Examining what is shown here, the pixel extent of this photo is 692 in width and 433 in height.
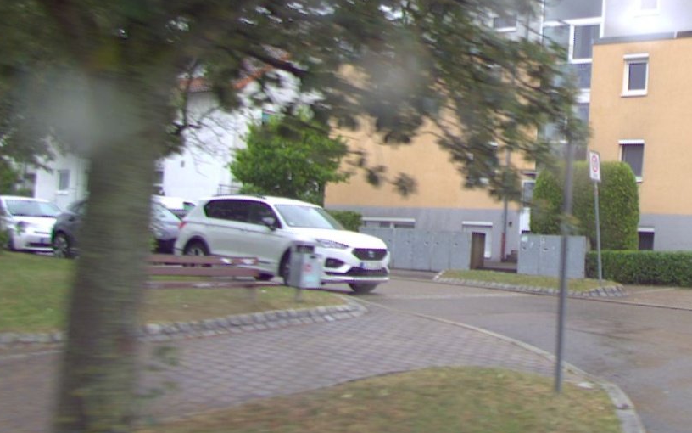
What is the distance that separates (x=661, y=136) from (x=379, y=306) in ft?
54.0

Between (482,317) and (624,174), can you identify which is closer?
(482,317)

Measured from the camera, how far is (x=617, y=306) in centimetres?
1425

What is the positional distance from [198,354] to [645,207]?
20.3 m

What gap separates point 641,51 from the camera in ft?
85.6

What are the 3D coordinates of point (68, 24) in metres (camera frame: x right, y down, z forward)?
(-1.46, -0.99, 4.88)

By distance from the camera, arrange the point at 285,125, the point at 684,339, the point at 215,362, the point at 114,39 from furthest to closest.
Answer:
the point at 684,339, the point at 215,362, the point at 285,125, the point at 114,39

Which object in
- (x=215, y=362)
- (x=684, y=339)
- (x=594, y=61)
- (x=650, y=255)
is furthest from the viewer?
(x=594, y=61)

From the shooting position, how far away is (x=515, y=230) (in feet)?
93.8

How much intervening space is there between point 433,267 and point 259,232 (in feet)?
32.8

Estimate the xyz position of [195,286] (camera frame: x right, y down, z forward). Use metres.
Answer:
(-2.08, 0.97, 12.64)

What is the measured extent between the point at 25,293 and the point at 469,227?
14665mm

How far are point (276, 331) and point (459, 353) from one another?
92.7 inches

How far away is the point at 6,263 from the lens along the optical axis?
16124 millimetres

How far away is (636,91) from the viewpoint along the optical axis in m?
26.1

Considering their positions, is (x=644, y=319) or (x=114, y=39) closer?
(x=114, y=39)

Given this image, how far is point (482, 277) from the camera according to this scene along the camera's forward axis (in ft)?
63.6

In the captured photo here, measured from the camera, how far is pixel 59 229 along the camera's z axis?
20529 mm

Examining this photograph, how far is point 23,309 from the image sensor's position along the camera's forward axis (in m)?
10.5

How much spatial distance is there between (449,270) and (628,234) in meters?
5.17

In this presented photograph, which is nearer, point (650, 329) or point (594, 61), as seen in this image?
point (650, 329)

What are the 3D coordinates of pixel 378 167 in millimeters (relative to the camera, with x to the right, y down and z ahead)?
(231, -308, 5597)

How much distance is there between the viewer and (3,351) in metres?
8.63
